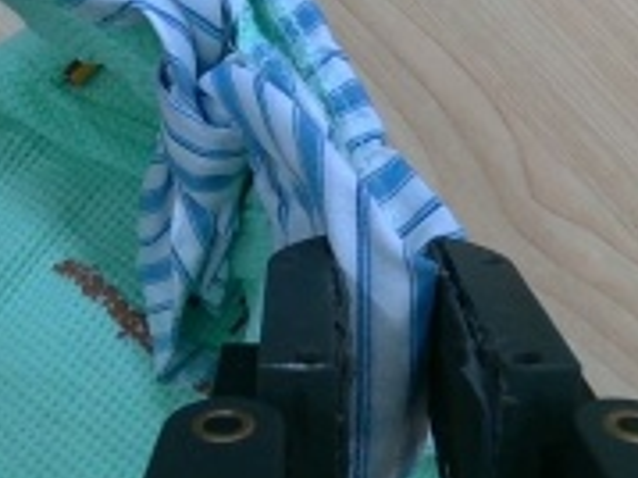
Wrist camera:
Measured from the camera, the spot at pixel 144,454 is 17.1 centimetres away.
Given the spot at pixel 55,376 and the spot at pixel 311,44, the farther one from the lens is the spot at pixel 55,376.
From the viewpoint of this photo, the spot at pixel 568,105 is 22.4 centimetres away.
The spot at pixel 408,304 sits 9.5 centimetres from the camera.
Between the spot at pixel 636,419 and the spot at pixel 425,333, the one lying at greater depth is the spot at pixel 425,333.
